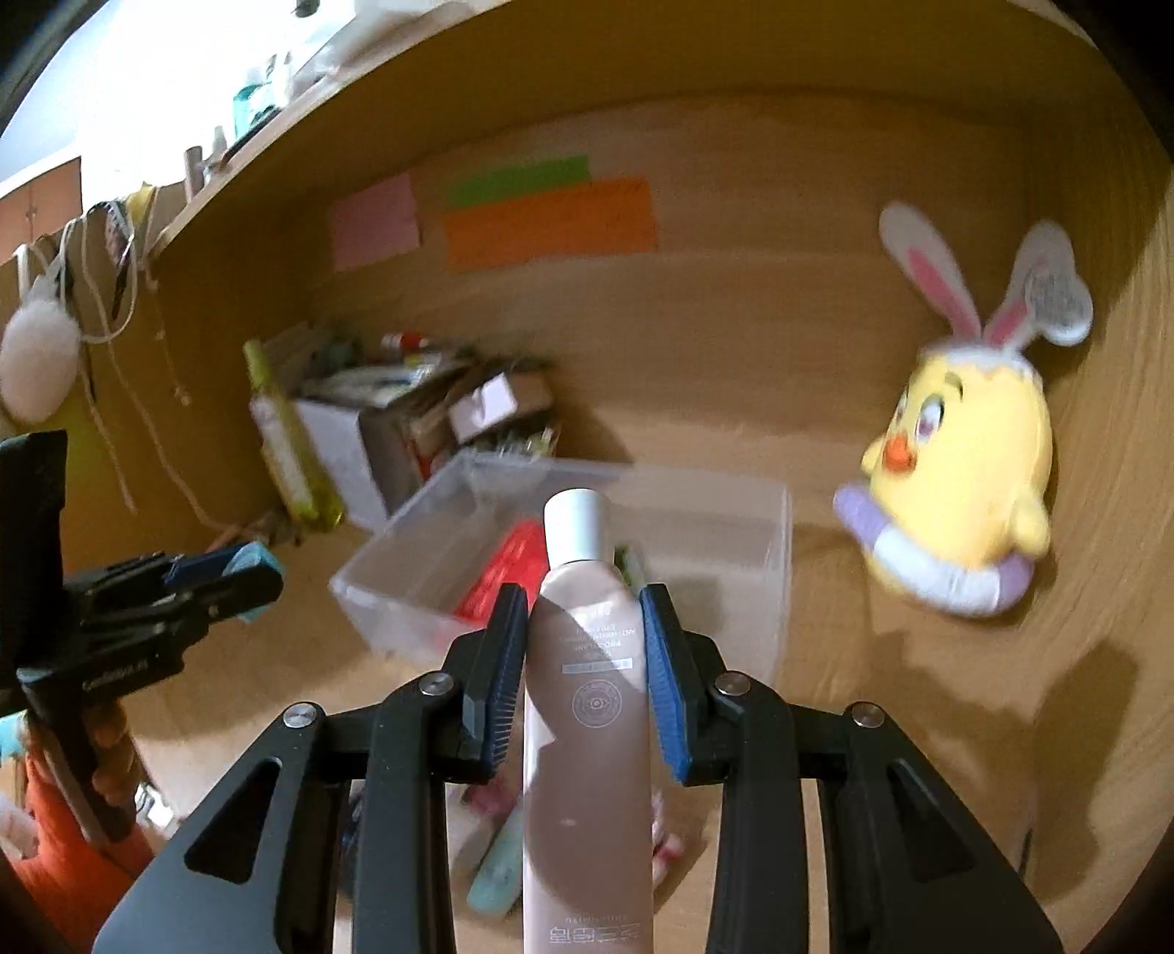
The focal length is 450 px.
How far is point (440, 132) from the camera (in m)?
0.283
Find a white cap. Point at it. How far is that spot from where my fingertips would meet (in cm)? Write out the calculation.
Where the fingertips would meet: pixel (582, 613), depth ~ 12.9 cm
White cap: pixel (577, 514), depth ~ 13.4 cm
Forward = object depth - fingertip depth = 13.4 - 12.9 = 0.5 cm
Right of the fingertips ~ -0.1 cm
Down from the fingertips ~ -2.9 cm
Distance = sqrt(forward**2 + right**2 + down**2) = sqrt(0.5**2 + (-0.1)**2 + (-2.9)**2) = 2.9 cm
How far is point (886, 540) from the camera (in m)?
0.217
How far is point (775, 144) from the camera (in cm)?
23.8
